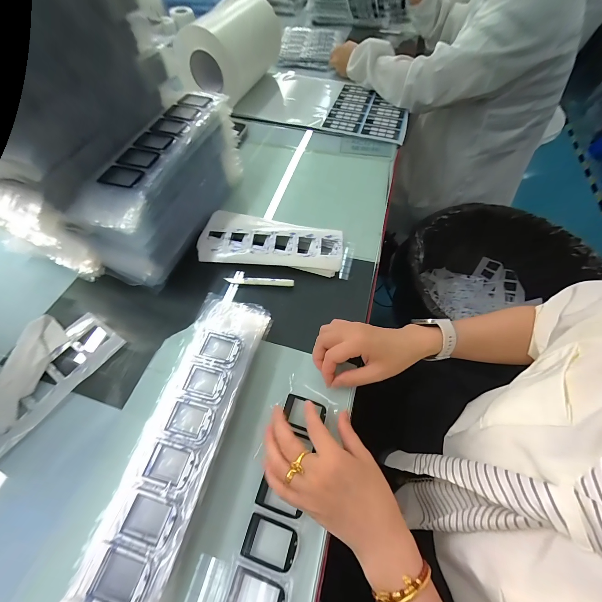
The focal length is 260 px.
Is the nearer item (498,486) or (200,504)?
(498,486)

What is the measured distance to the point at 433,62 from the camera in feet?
2.198

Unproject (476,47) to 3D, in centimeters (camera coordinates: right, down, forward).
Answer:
(42.3, -61.2, 63.8)

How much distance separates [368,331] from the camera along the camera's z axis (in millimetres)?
330

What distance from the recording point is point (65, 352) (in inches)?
14.86

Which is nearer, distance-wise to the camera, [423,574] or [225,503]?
[423,574]

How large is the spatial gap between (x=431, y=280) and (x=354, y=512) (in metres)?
0.936

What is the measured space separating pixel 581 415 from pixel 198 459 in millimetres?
323

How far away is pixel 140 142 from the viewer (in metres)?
0.374

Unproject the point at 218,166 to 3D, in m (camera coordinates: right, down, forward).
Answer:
(-0.152, -0.246, 0.483)

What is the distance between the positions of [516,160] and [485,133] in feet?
0.617

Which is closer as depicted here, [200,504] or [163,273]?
[200,504]

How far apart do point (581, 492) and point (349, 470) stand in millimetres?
159

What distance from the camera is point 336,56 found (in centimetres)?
78.6

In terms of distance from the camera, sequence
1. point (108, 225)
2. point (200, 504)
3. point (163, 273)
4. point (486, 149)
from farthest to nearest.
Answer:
point (486, 149) → point (163, 273) → point (108, 225) → point (200, 504)

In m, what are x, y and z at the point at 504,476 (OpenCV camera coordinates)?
(0.165, 0.142, 0.214)

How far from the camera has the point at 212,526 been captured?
0.860 feet

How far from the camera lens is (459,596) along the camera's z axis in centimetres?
26.1

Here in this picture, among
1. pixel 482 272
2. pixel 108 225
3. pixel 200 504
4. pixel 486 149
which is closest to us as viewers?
pixel 200 504

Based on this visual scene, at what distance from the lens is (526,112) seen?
73.5cm

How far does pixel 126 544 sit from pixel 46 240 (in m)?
0.347

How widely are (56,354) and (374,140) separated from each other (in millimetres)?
732

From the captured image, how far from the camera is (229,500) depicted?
0.915 ft
